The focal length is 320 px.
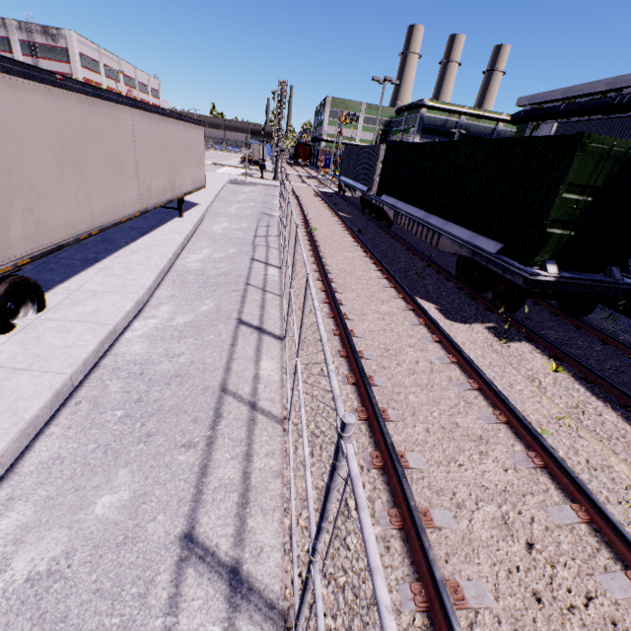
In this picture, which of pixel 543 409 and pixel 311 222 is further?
pixel 311 222

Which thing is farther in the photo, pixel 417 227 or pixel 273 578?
pixel 417 227

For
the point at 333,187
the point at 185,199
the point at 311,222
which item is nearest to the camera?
the point at 311,222

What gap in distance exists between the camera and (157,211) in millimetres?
13680

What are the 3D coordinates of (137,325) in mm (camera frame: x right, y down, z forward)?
(-3614, 210, 6406)

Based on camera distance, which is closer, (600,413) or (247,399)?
(247,399)

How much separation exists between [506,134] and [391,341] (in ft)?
250

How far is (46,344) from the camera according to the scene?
15.7 ft

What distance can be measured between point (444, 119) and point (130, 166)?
68.3 metres

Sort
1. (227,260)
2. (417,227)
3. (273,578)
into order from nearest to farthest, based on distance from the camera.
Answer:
(273,578) → (227,260) → (417,227)

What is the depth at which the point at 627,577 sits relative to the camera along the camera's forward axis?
286 centimetres

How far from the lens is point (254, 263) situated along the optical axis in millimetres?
9766

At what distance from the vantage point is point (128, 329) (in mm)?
6238

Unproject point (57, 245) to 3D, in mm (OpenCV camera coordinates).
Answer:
(-4718, -1272, 5773)

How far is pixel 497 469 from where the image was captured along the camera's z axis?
3.80 meters

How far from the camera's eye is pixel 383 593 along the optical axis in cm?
90

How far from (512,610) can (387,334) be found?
4.40 metres

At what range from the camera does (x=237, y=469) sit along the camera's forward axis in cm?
353

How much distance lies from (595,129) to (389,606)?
73.4ft

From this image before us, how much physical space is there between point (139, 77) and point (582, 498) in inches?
3893

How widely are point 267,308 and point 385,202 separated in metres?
11.3

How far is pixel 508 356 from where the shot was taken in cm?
652

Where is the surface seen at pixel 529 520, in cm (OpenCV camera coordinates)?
(223, 213, 329)
